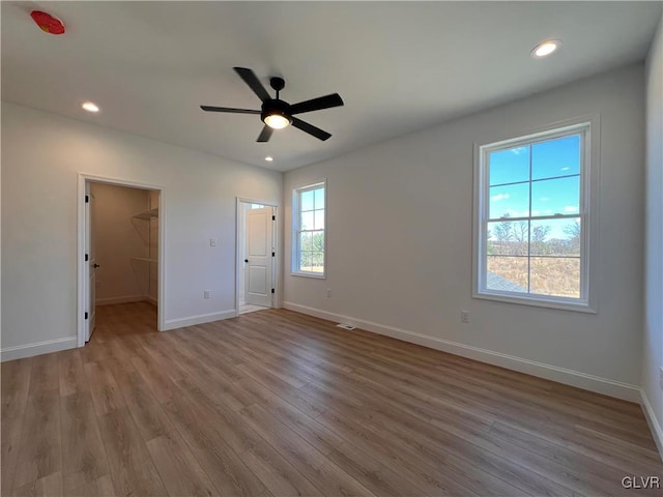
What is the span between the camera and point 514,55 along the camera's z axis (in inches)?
83.9

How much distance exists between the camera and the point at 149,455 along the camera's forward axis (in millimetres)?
1601

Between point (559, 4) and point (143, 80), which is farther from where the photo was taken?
point (143, 80)

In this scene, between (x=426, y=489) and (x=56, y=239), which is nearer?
(x=426, y=489)

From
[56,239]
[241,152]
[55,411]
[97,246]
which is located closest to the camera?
[55,411]

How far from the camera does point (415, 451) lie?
1.65 metres

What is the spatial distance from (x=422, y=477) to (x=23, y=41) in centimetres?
398

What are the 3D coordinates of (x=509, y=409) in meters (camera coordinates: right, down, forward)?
(1.37, 1.24, 2.10)

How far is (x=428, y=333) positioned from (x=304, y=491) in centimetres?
244

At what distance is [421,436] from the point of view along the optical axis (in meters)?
1.79

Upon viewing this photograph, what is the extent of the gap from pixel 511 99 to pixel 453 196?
1073 mm

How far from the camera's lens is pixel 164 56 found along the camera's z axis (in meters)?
2.18

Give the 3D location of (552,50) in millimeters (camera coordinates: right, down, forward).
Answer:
(1686, -1513, 2072)

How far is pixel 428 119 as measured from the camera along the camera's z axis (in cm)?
322

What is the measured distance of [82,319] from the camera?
3340 millimetres

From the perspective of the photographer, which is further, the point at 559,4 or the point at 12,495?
the point at 559,4

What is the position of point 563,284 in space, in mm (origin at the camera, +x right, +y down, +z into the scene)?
(2210, 341, 2594)

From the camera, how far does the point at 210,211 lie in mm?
4469

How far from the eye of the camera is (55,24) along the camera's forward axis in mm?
1830

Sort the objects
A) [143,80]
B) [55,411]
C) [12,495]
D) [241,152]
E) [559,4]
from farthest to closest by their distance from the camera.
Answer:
[241,152]
[143,80]
[55,411]
[559,4]
[12,495]

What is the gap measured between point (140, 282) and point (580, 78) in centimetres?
789

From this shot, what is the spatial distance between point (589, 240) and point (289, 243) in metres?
4.34

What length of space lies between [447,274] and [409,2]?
259 centimetres
